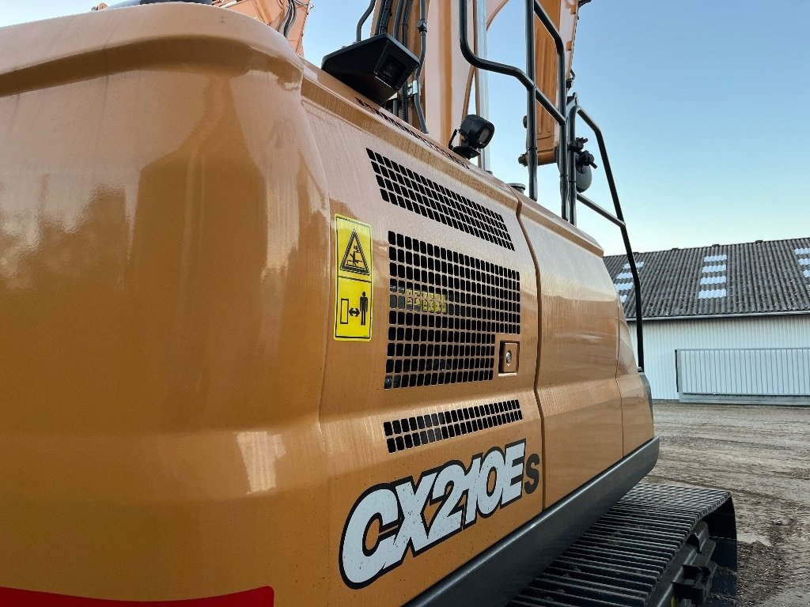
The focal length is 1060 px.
### Please tell me the depth of the white lettering on excavator as seen from the camera. Roughly is fine.
2.4 meters.

### Length of the yellow warning sticker (longest side)? Roughly is fine.
0.3 meters.

### Please compare the yellow warning sticker and the black ventilation grille at <444, 314> and say which is nearer to the camera.
The yellow warning sticker.

### Tell me the distance from the camera to the black handrail at <607, 214>. Roughly is fine.
4.8 meters.

